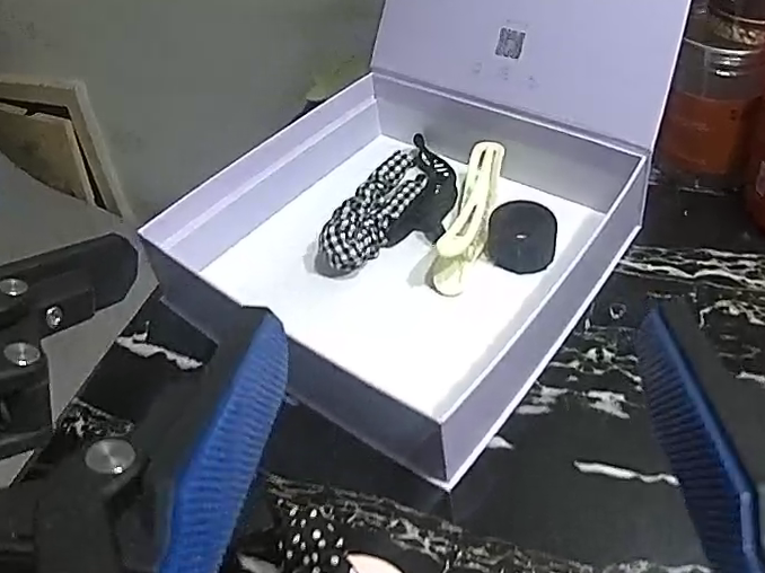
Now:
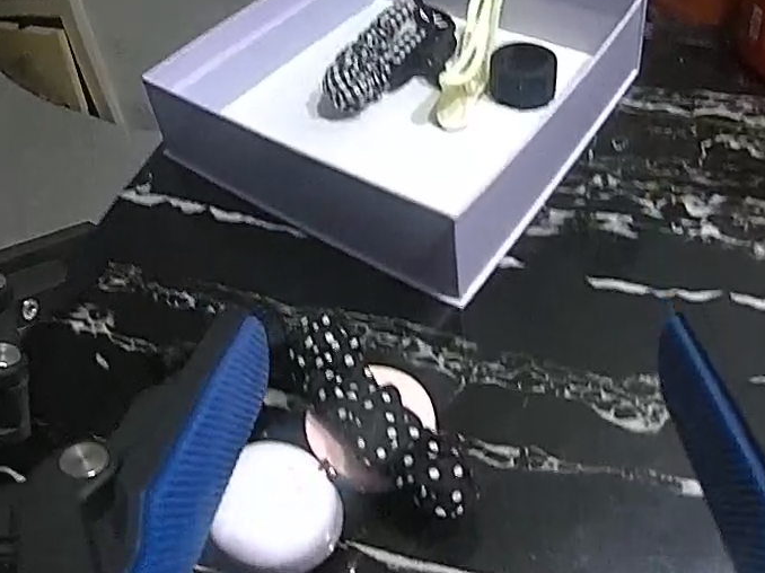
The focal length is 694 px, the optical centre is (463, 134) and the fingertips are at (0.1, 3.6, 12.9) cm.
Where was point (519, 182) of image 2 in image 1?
[512, 363]
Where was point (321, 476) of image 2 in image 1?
out of view
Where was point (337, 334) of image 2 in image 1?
[324, 531]
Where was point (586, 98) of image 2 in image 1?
[583, 270]
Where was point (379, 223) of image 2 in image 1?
[369, 412]
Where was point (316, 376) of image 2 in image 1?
[303, 572]
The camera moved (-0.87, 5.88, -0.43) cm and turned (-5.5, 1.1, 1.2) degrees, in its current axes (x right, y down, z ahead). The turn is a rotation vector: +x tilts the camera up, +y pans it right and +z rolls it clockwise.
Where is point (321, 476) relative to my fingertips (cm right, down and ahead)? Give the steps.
Same point in image 1: out of view, so can't triangulate
Depth by eye ~ 22.2 cm
Right of the camera ~ -5.1 cm
Down from the camera ~ 12.2 cm
From the fingertips = (right, down, depth) - fingertips = (-5.1, 12.2, 22.2) - (0.1, 3.6, 12.9) = (-5.2, 8.6, 9.3) cm
Between the fingers? no
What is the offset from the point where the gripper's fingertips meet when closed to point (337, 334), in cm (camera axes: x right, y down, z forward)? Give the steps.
Same point in image 1: (324, 531)
Lens distortion: too large to triangulate
Depth by eye ~ 26.0 cm
Right of the camera ~ -4.9 cm
Down from the camera ~ 7.8 cm
From the fingertips = (right, down, depth) - fingertips = (-4.9, 7.8, 26.0) - (0.1, 3.6, 12.9) = (-5.0, 4.2, 13.1) cm
Between the fingers? no
